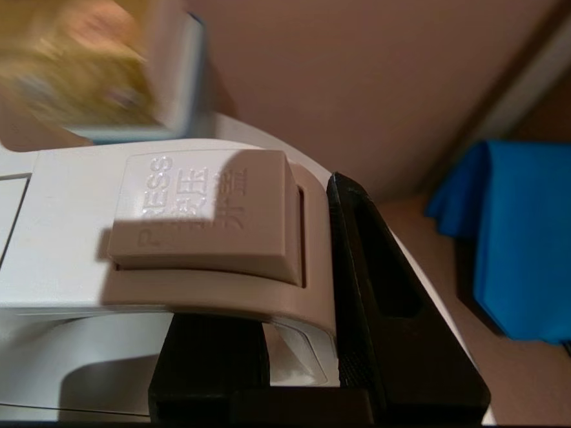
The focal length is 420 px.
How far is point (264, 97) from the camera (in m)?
0.467
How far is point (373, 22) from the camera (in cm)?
39.0
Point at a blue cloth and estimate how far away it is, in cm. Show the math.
Location: (560, 206)
Edge pixels: (549, 144), (549, 341)
Size in the image = 341 - 144 = 197 px
True size ≈ 24.2 cm
Depth = focal length · true size / size in the image = 420 · 24.2 / 197 = 51.6 cm
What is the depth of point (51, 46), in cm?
20.5
